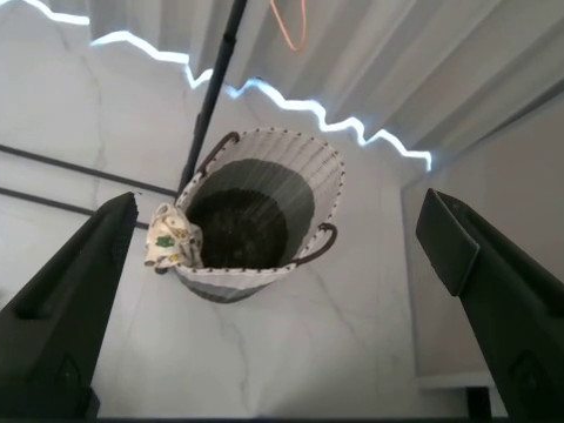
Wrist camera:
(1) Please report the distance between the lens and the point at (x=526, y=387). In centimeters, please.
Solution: Around 13.3cm
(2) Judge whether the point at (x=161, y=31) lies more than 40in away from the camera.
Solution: Yes
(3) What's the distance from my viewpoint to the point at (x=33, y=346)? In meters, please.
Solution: Around 0.106m
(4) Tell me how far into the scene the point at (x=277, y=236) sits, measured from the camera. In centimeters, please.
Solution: Around 123.3cm
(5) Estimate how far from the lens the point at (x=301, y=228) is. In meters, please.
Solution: Around 1.124m
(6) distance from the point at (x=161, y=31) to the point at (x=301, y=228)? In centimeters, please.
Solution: Around 91.6cm
